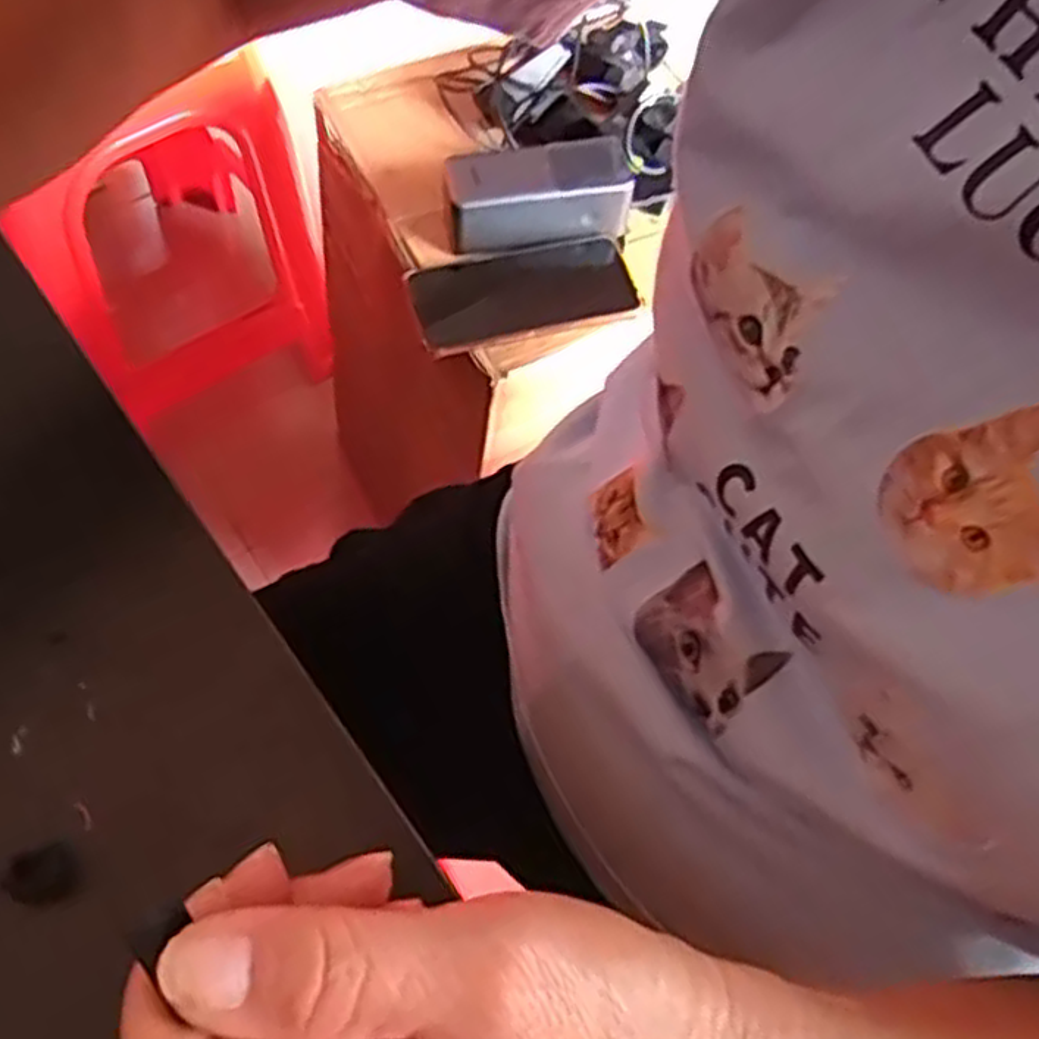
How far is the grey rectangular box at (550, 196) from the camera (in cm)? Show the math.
Edge pixels: (450, 208), (633, 184)
Real size ≈ 13.3 cm
Apparent size = √((633 - 450)² + (208 - 184)²) = 185 px
Focal length ≈ 980 px
Distance from the camera = focal length × real size / apparent size = 980 × 13.3 / 185 = 70.5 cm
